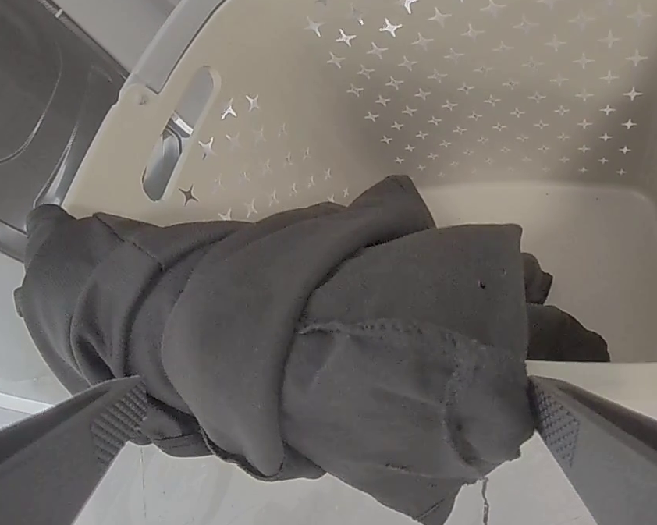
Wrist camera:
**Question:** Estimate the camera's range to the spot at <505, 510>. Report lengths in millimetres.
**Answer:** 345mm

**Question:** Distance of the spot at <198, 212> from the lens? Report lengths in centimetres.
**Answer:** 28.9cm

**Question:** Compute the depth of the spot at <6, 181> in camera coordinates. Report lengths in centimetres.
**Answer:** 36.3cm

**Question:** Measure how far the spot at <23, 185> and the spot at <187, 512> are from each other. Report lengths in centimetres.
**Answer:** 45.8cm

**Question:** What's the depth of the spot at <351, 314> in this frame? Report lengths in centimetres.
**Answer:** 11.8cm

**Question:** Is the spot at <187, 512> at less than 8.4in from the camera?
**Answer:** no

